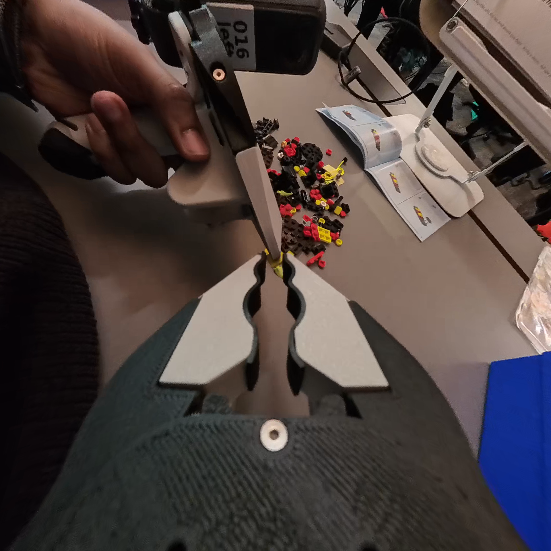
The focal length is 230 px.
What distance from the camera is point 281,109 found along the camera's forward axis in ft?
1.101

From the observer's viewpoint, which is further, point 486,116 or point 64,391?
point 486,116

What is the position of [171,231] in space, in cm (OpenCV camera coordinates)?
(-9.3, -4.0, 20.7)

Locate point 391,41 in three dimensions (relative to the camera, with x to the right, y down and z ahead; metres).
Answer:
(0.723, -1.453, 1.437)

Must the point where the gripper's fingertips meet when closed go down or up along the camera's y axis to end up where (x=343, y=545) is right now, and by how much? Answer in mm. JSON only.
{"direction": "down", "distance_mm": 57}

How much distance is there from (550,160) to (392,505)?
1.398ft

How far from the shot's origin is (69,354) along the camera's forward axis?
0.133 metres

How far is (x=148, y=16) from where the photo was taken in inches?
5.86

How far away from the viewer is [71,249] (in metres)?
0.162

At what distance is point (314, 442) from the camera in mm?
49

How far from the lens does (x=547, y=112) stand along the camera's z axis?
10.07 inches

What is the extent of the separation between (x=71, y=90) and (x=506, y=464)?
44.2 centimetres

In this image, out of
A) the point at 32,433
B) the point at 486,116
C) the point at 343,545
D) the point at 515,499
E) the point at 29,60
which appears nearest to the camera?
the point at 343,545

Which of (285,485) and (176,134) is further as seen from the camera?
(176,134)

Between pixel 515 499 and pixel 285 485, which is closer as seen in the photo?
pixel 285 485

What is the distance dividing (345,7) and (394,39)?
1.255 ft

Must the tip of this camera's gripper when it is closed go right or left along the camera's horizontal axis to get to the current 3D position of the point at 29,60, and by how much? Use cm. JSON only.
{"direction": "left", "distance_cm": 14.5}

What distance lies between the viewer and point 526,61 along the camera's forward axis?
0.260 metres

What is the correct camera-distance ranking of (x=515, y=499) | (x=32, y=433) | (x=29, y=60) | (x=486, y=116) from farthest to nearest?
(x=486, y=116) → (x=515, y=499) → (x=29, y=60) → (x=32, y=433)

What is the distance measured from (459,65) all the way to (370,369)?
434 mm

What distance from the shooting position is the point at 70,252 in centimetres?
15.8

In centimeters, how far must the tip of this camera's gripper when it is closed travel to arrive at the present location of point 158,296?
10.2

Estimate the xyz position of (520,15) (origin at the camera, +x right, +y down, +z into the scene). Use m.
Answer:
(0.271, -0.287, 0.255)

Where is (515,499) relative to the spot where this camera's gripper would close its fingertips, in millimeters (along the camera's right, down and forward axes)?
(191, 192, 31)

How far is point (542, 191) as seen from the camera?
2.645 meters

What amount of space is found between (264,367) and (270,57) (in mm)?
241

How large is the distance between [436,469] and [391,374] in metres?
0.023
